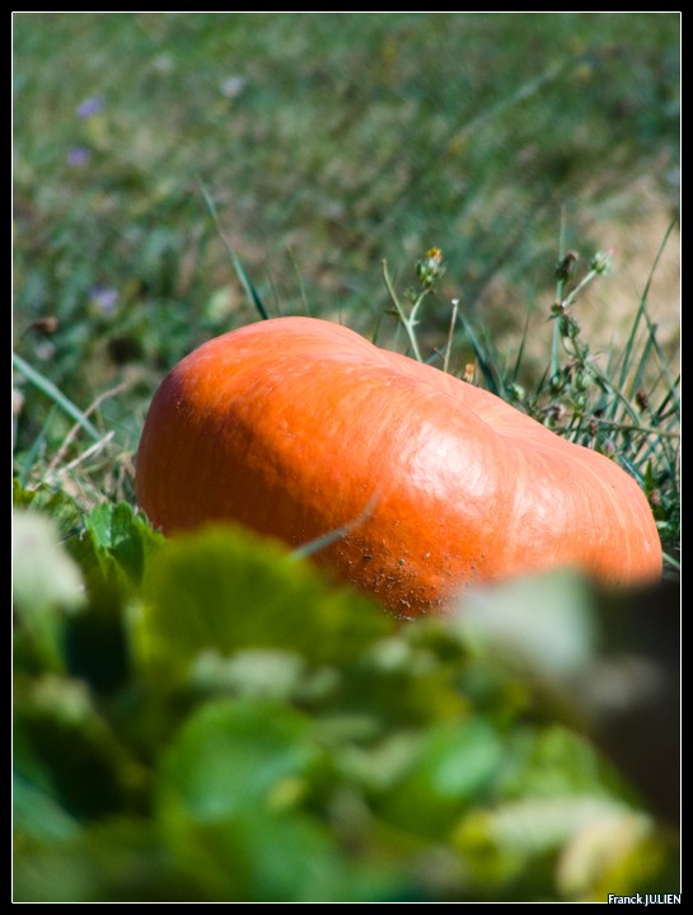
So how long's the orange pumpkin at 382,467 (m)? Round it.
0.28
whats closer to the camera the blade of grass at 644,305 or the orange pumpkin at 382,467
orange pumpkin
